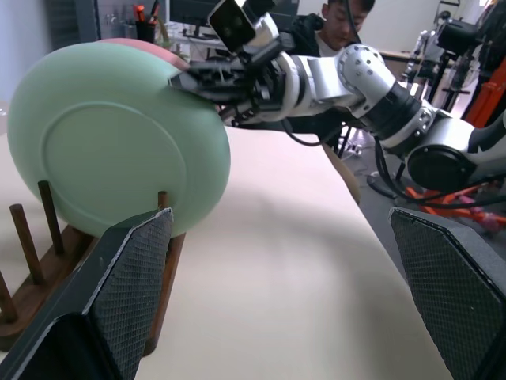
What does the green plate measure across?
About 18 cm.
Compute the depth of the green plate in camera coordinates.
About 24 cm.
